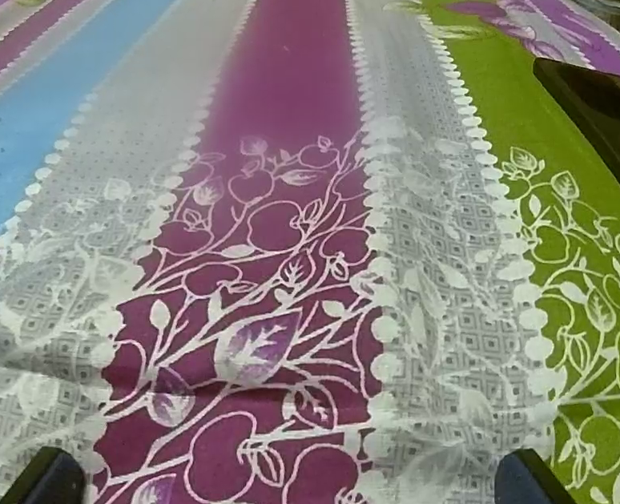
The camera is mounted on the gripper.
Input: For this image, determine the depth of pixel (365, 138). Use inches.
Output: Somewhere near 6.9 inches.
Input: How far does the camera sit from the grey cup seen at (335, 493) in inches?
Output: There isn't a grey cup in this view.
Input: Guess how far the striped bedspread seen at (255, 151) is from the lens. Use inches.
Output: Depth: 6.7 inches.
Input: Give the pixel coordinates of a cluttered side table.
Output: The camera can't see the cluttered side table from here.
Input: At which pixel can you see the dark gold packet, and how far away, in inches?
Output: There isn't a dark gold packet in this view.
